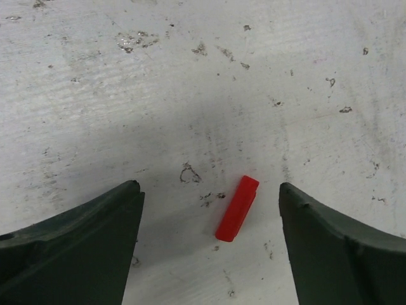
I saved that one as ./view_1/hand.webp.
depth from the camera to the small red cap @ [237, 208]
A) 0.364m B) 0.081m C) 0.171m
C)
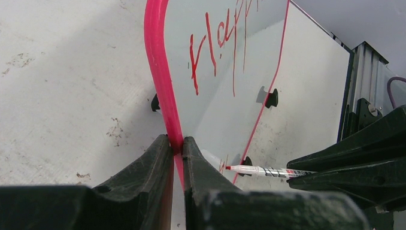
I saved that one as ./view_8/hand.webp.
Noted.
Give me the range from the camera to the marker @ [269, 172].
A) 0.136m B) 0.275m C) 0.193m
B)
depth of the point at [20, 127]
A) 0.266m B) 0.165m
A)
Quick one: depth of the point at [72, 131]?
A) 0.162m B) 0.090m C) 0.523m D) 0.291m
D)
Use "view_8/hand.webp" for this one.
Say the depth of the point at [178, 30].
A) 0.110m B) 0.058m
A)
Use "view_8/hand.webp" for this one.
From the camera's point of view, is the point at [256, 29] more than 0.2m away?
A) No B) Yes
B)
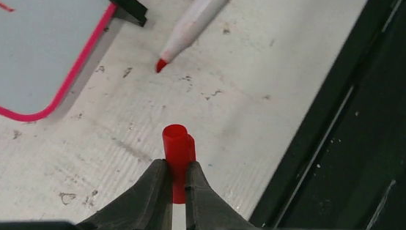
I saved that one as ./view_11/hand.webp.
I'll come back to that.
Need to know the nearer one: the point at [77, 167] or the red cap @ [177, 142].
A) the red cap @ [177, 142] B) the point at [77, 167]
A)
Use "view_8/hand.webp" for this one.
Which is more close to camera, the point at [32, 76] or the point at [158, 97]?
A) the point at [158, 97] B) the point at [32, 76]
A)
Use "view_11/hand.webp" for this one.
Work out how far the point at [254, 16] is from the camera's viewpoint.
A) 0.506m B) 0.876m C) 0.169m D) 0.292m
D)
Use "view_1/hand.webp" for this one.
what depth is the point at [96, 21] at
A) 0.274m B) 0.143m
B)
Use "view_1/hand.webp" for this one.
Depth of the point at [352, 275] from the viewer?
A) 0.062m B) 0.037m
A)
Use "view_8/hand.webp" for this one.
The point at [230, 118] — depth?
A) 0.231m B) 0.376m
A)
